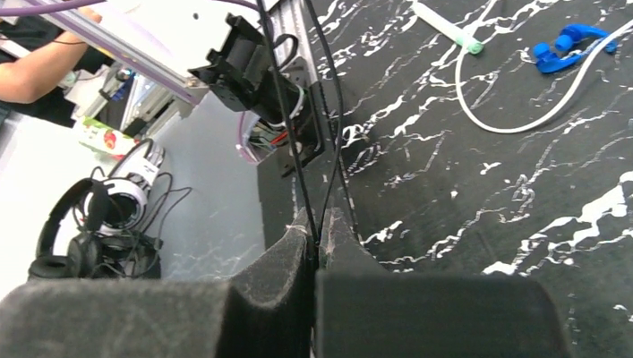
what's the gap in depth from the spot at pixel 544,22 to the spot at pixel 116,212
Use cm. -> 36.3
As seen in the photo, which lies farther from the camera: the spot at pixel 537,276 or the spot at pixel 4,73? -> spot at pixel 4,73
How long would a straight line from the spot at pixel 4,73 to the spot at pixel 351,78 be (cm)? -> 126.7
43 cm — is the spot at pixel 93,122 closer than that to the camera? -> no
